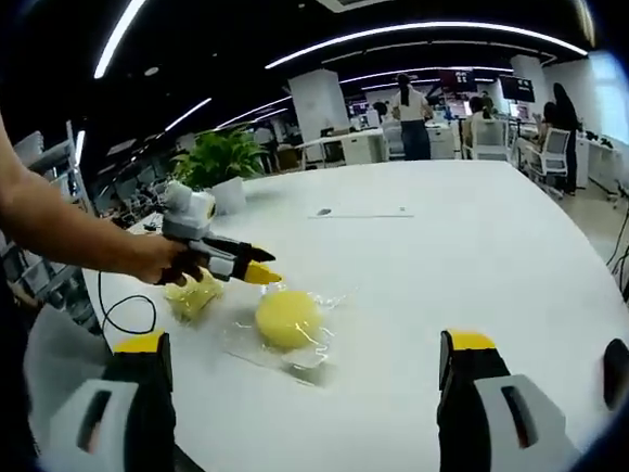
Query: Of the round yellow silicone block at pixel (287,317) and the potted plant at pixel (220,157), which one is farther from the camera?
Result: The potted plant, it's more distant.
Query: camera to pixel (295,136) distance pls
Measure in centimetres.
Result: Maybe 534.9 centimetres.
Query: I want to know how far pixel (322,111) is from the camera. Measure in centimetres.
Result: 479.1 centimetres from the camera.
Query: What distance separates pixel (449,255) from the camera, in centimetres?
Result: Looks like 34.1 centimetres.
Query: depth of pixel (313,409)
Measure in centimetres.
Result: It's about 18.1 centimetres away.
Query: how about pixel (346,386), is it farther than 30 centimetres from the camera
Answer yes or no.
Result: No.
